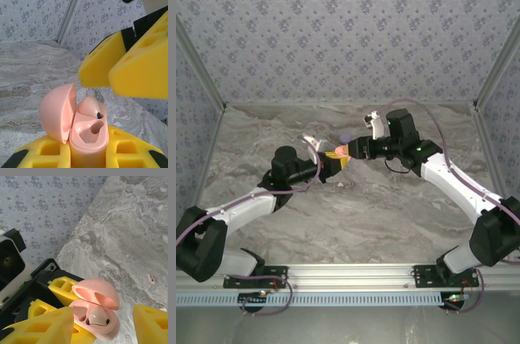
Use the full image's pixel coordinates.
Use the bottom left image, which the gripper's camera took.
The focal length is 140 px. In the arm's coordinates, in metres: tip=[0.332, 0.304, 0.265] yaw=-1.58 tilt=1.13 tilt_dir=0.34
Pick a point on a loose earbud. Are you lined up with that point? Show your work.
Loose earbud: at (150, 279)
Spot straight below the gripper: (115, 315)
Gap right in the picture ≈ -0.029 m (measured parallel to the ground, though from here the point appears right of the landing spot)
Gap up in the picture ≈ 0.121 m
Picture right, in the arm's axes = (cos(yaw), sin(yaw)) = (cos(-1.58), sin(-1.58)) = (-0.009, -1.000)
Picture up, in the arm's axes = (-sin(yaw), cos(yaw)) = (1.000, -0.009)
Move = gap right · picture right + gap up · picture up = -0.029 · (-0.009, -1.000) + 0.121 · (1.000, -0.009) = (0.121, 0.028) m
Target = tip + move = (0.332, 0.304) + (0.121, 0.028) = (0.453, 0.332) m
Length of the move = √(0.121² + 0.028²) = 0.124 m
Lined up (within 0.02 m)? 0.124 ≥ 0.02, so no
